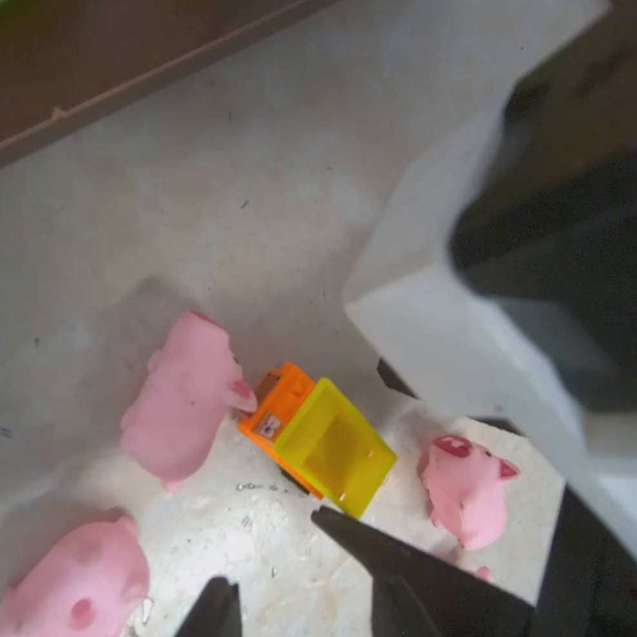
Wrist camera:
Measured along the approach axis, the fingertips are short of the pig at (65, 613) by 0.008 meters.
The pig at (65, 613) lies to the gripper's left.
